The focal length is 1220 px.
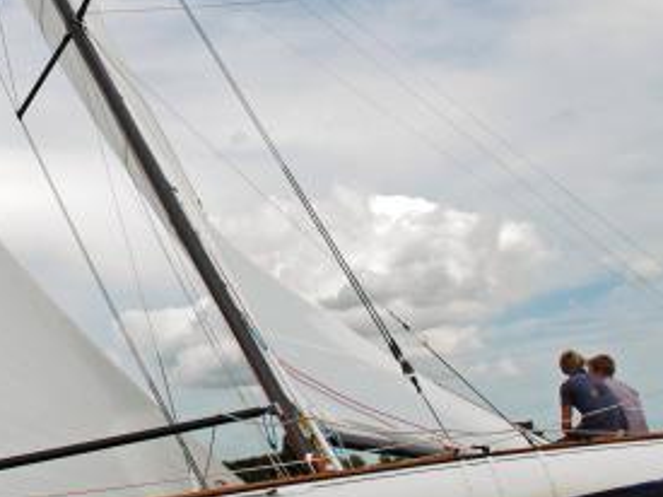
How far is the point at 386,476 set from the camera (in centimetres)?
915

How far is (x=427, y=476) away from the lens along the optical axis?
916cm

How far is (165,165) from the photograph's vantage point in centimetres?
1156

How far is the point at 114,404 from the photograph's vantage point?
1048 centimetres

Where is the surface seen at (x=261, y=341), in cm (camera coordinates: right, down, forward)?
(-64, 82, 1097)

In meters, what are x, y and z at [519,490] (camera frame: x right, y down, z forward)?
(1.36, 1.77, 9.31)

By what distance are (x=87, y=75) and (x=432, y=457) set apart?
513 cm

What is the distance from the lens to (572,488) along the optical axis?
31.0 ft

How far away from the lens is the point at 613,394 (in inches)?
449

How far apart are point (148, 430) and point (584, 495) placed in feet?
11.4

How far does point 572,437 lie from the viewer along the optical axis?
10.5 meters

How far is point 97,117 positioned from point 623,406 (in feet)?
18.3

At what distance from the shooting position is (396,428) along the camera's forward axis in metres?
10.9

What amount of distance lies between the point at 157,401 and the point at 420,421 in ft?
7.75

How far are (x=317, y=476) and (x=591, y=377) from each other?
3394 mm

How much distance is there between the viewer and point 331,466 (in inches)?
387

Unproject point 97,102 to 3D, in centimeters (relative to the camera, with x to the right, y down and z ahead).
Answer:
(-231, -144, 1182)

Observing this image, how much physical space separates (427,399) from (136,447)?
105 inches
